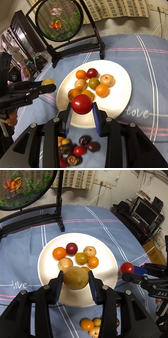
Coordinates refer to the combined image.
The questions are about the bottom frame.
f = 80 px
Q1. How far does the white plate at pixel x=109, y=275 lie from the point of view of this shot?
A: 44.1 cm
B: 23.8 cm
C: 6.9 cm
D: 12.9 cm
A1. B

Q2. How wide is the yellow-brown fruit at pixel x=75, y=278, so I know how far to open the claw?
A: 2.1 cm
B: 1.3 cm
C: 0.8 cm
D: 3.5 cm
A2. D

Q3. What's the z-distance of the yellow-brown fruit at pixel x=75, y=278 from the camera?
A: 9.7 cm
B: 16.4 cm
A3. A

Q4. Distance between the yellow-brown fruit at pixel x=75, y=278 and the white plate at pixel x=109, y=275 please
A: 37.1 cm
B: 26.2 cm
C: 18.6 cm
A4. C

